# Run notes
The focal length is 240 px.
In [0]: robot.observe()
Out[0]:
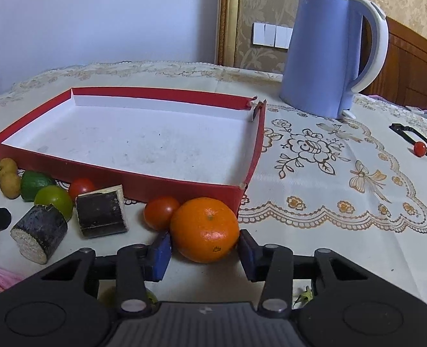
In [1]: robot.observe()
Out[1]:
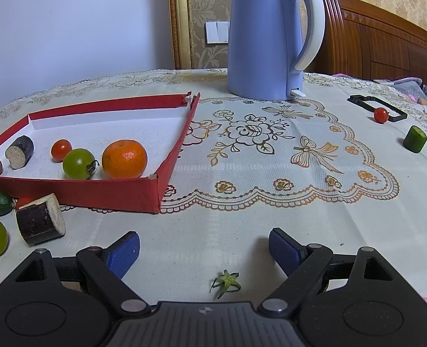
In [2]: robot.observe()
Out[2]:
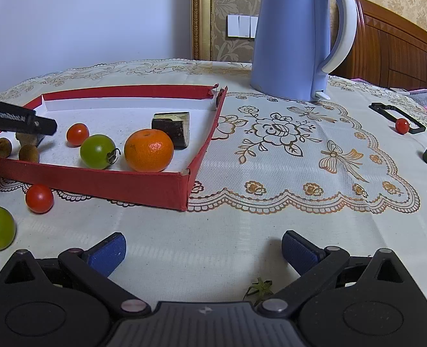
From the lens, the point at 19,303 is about 0.043 metres away.
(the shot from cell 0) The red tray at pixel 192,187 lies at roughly 0.166 metres from the camera.
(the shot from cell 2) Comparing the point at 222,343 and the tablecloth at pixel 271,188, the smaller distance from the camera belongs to the point at 222,343.
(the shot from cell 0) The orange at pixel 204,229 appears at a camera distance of 0.125 metres.
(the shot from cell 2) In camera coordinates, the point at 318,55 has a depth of 0.328 metres.
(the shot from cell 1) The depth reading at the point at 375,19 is 0.787 metres.
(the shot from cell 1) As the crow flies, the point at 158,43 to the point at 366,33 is 0.941 metres.
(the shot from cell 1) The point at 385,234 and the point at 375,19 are 1.205 metres apart.
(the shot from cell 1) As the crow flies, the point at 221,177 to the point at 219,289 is 0.111 metres.
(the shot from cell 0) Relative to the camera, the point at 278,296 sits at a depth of 0.060 metres.
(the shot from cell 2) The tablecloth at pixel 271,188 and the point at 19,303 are 0.186 metres apart.
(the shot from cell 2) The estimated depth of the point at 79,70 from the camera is 0.589 metres.
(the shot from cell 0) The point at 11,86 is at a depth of 0.538 metres.
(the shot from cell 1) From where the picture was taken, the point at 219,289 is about 0.128 metres away.
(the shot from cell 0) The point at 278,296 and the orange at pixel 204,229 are 0.069 metres apart.
